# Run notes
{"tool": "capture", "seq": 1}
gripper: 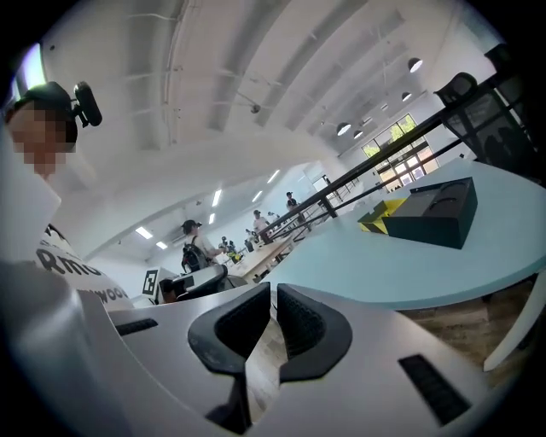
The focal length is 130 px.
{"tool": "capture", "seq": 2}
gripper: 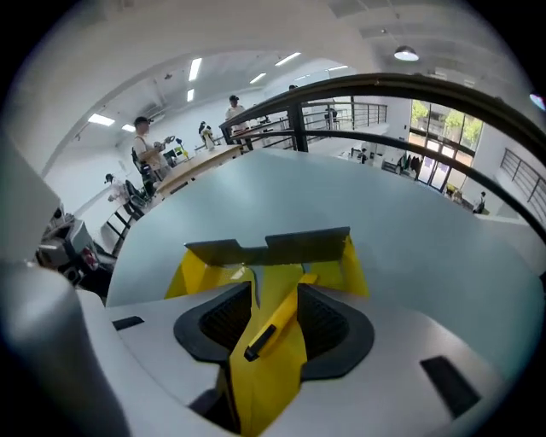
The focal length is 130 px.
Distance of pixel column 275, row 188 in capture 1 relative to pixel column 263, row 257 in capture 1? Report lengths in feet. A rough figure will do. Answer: 17
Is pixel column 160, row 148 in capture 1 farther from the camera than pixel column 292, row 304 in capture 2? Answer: Yes
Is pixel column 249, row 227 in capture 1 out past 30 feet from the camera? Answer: No
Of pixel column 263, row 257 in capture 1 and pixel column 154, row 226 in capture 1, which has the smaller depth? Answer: pixel column 263, row 257 in capture 1
